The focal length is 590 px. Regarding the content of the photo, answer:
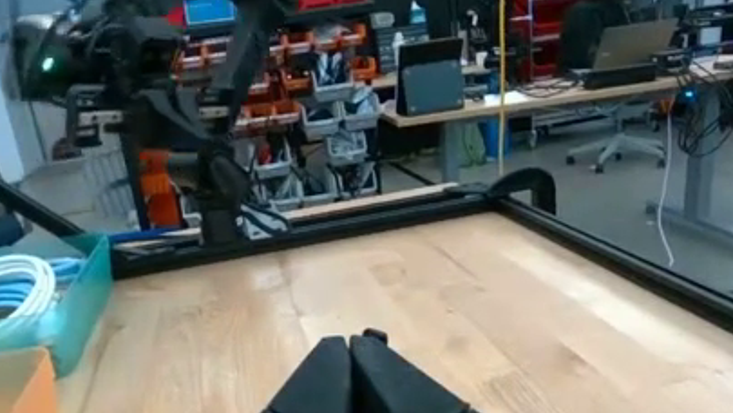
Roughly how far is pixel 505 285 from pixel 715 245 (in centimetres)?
275.0

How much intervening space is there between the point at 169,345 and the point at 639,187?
385.0 cm

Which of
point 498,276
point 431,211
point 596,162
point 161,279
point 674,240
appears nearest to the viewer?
point 498,276

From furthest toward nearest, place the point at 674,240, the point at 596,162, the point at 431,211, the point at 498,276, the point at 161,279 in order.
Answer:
the point at 596,162, the point at 674,240, the point at 431,211, the point at 161,279, the point at 498,276

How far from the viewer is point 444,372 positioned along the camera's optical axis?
1.448 feet

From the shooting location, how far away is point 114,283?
69.5cm

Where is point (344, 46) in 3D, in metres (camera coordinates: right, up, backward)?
(-0.099, 0.654, -2.474)

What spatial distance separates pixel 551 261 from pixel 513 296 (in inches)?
3.71

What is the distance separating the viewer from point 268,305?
59.1cm

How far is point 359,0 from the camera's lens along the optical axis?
256.4cm

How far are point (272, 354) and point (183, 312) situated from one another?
0.495ft

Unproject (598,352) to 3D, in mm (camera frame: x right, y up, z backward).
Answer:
(171, -110, -453)

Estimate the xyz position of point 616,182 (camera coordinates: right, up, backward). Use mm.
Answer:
(1589, 145, -4025)

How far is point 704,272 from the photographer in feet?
8.62

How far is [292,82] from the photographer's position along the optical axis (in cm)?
243.2

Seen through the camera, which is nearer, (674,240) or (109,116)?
(109,116)

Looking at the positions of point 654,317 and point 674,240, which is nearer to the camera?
point 654,317

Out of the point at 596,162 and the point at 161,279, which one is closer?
the point at 161,279

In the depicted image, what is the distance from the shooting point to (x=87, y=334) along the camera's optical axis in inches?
21.41

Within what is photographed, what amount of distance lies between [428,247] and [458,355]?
258 millimetres

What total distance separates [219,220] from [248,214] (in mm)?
58

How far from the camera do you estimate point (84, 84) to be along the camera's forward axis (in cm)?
54.8

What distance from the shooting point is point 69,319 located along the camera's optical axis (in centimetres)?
48.8
